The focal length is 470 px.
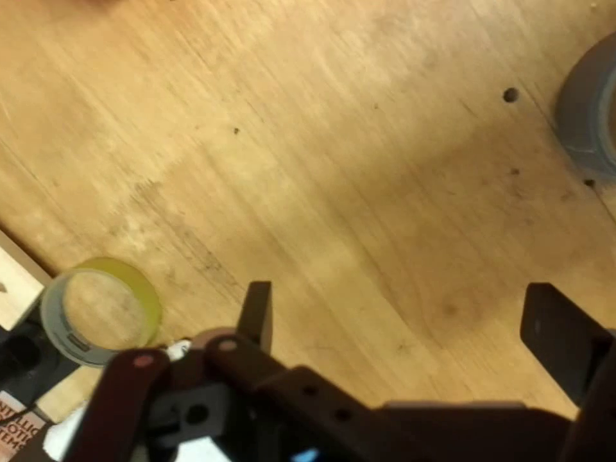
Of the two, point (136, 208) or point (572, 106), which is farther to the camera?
point (136, 208)

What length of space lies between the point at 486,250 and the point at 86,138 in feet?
0.959

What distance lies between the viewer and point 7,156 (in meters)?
0.348

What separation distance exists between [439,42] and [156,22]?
18.3 centimetres

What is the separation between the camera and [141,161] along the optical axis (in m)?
0.337

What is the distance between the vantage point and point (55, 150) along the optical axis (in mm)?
342

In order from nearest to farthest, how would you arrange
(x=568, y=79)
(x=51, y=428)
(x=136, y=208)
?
1. (x=568, y=79)
2. (x=136, y=208)
3. (x=51, y=428)

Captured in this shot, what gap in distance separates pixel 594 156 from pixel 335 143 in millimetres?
153

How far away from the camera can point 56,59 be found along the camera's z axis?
12.77 inches

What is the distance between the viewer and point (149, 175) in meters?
0.339

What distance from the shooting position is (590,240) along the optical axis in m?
0.313

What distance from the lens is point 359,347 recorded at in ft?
1.168

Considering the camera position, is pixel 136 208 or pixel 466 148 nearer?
pixel 466 148

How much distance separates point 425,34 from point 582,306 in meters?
0.213

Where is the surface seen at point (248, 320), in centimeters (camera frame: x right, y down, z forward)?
(-1.6, 2.5, 13.0)

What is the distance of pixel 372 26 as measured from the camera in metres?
0.295

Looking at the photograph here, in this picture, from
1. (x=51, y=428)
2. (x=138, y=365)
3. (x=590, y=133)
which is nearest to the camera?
(x=138, y=365)

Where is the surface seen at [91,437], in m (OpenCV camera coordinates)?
(-0.039, 0.037, 0.084)

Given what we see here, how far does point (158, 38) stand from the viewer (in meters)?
0.313

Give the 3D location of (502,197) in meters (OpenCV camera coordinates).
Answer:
(0.129, -0.022, 0.313)

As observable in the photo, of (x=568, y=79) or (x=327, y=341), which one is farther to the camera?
(x=327, y=341)

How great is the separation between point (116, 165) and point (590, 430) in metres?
0.330

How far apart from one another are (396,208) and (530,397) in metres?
0.177
